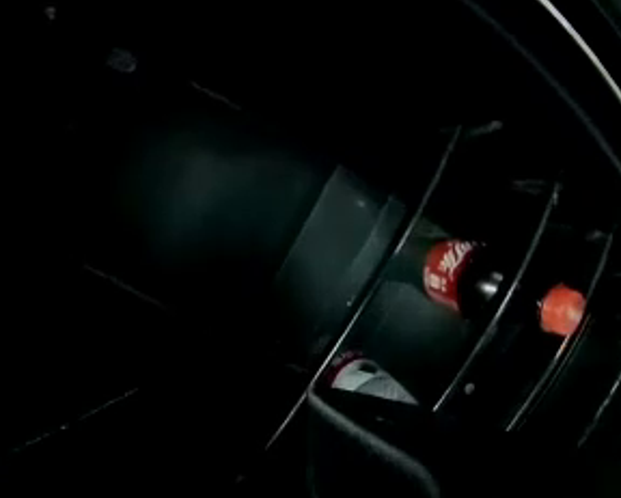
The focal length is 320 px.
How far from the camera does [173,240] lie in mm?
386

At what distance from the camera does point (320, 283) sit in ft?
1.41

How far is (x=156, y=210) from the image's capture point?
0.37 metres

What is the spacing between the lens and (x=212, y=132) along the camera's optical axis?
37.4 cm

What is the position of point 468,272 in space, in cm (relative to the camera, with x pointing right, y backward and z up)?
(12.4, -25.7, -1.9)

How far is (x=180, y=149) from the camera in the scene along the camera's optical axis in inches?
14.49

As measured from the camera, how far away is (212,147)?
0.38 meters

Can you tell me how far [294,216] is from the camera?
41.7 centimetres

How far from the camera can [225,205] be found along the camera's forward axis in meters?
0.40

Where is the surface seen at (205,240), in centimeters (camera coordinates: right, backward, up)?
(-13.1, -39.7, 1.0)

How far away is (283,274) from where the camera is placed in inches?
16.64

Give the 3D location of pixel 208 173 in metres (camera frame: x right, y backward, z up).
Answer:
(-0.124, -0.383, 0.094)
